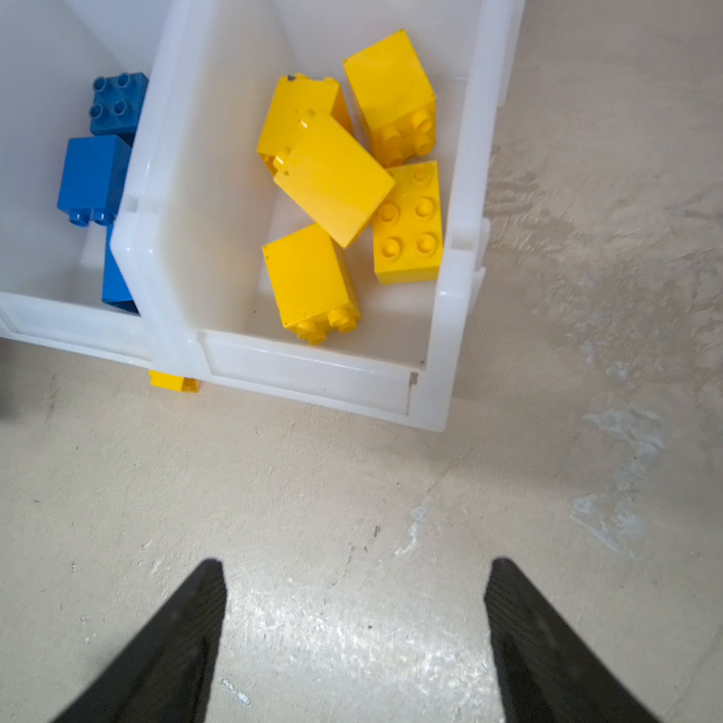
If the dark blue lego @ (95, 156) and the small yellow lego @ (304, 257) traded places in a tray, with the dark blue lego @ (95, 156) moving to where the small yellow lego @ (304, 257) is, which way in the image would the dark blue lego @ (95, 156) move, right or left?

right

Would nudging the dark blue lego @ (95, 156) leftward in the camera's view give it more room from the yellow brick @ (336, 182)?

yes

